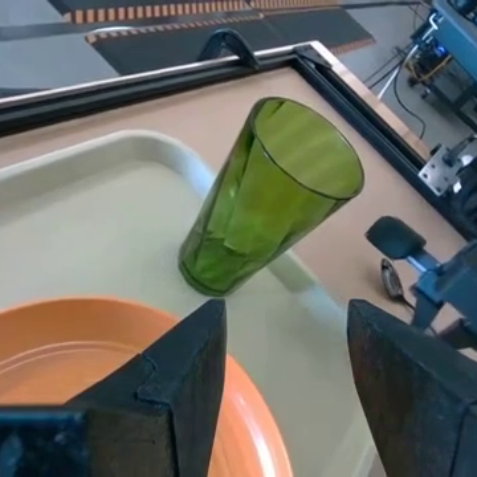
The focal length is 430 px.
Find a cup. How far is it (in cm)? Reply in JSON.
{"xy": [276, 178], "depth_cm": 25.6}
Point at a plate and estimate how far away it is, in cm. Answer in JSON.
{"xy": [40, 350], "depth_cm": 27.4}
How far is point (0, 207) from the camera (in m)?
0.34
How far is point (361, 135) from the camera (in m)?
0.72
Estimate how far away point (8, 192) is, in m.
0.34
